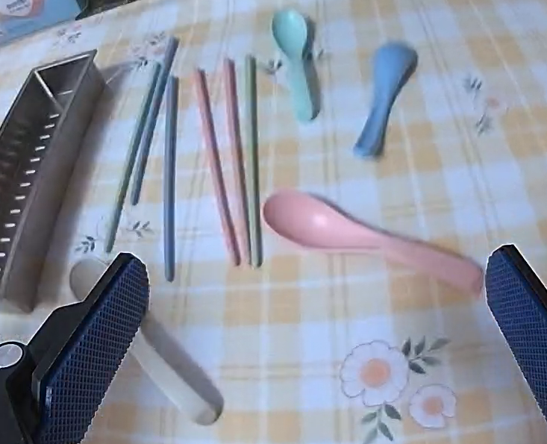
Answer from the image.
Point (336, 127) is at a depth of 361 mm.
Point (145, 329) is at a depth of 303 mm.
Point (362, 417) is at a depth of 241 mm.
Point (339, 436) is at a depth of 238 mm.
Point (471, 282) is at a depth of 265 mm.
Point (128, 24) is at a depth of 544 mm.
